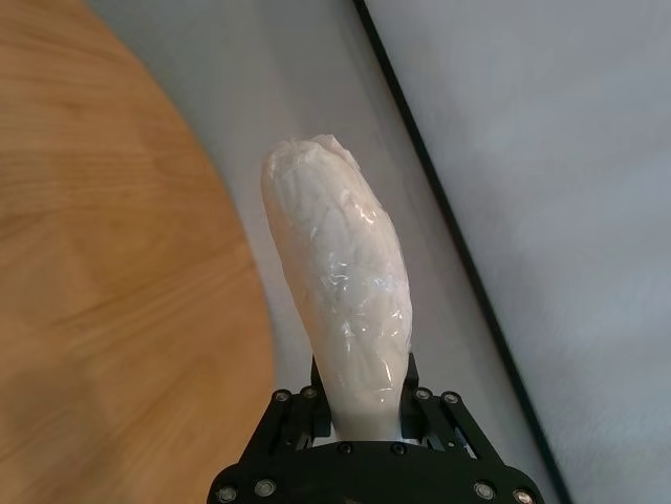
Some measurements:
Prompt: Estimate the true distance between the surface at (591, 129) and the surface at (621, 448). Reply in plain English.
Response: The distance is about 29.2 centimeters.

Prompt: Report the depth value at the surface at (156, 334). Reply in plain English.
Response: The depth is 34.2 centimeters.

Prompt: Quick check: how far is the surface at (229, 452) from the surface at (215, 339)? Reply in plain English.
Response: About 10.3 centimeters.

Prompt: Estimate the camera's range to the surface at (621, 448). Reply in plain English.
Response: The surface at (621, 448) sits about 37.0 centimeters away.

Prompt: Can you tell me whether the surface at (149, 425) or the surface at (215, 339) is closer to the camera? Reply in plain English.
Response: The surface at (149, 425) is closer.

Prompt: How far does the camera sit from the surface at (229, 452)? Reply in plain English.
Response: The surface at (229, 452) sits about 36.3 centimeters away.

